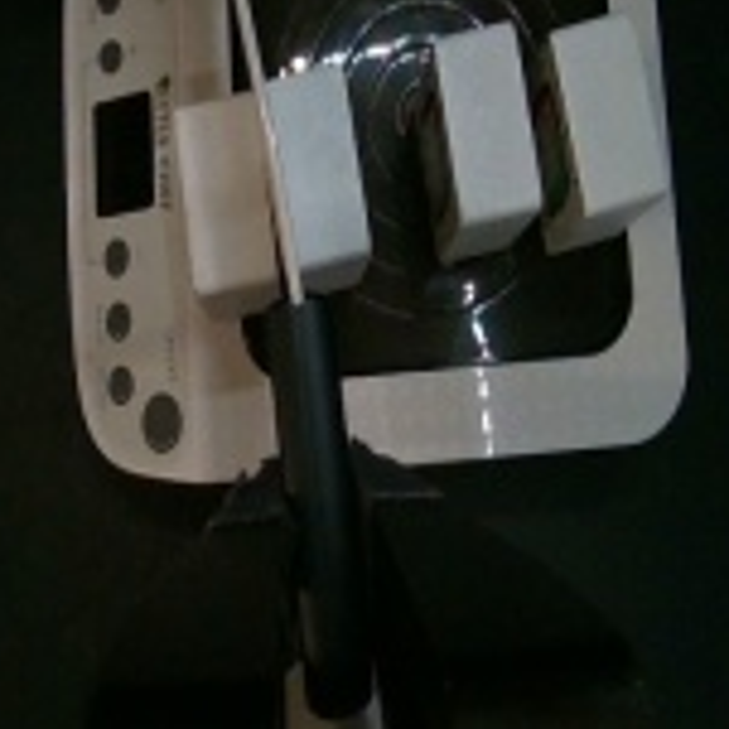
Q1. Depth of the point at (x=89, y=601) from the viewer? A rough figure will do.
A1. 19 cm

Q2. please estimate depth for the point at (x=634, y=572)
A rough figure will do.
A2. 20 cm

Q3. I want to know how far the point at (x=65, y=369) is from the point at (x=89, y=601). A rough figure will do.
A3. 5 cm

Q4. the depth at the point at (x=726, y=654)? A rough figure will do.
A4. 20 cm

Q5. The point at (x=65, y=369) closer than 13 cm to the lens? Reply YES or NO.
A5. NO

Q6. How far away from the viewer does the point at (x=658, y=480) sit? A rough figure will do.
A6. 20 cm

